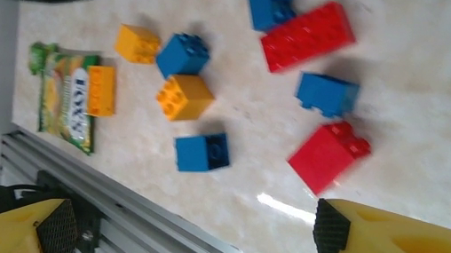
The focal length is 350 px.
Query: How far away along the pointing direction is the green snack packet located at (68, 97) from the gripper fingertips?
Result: Approximately 36.9 cm
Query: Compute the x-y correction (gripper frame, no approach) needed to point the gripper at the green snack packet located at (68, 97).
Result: 17.6 cm left, 15.8 cm down
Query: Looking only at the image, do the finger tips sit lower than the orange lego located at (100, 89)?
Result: Yes
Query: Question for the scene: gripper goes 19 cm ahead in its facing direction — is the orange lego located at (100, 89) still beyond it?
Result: Yes
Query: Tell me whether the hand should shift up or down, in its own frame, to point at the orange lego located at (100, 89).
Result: Down
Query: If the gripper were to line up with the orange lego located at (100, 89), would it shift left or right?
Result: Left
